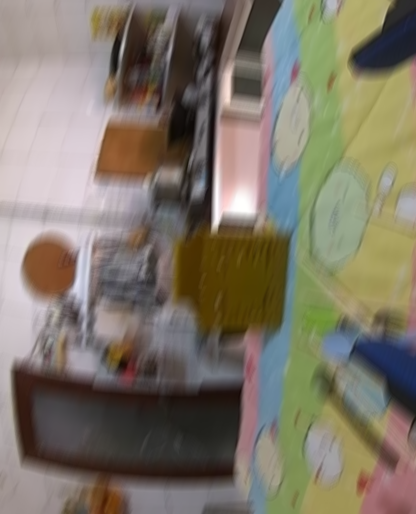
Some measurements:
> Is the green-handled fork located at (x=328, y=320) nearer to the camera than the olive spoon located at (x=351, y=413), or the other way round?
The olive spoon
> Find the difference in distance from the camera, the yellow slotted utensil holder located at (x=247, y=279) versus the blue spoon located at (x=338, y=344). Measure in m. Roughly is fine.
0.17m
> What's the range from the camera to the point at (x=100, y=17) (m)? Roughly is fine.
1.70m
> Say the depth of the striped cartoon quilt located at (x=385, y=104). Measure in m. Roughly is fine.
0.22m
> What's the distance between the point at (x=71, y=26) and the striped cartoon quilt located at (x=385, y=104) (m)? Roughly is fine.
2.50m
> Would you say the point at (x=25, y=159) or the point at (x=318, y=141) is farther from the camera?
The point at (x=25, y=159)
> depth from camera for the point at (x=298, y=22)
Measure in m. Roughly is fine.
0.37m
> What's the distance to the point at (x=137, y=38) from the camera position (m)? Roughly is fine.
1.80m
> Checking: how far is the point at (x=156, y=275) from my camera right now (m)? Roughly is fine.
1.73m
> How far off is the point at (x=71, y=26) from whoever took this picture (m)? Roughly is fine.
1.76m
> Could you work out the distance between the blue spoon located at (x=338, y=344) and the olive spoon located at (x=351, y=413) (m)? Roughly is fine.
0.08m
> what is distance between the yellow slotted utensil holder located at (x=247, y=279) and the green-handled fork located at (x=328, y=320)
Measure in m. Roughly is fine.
0.17m
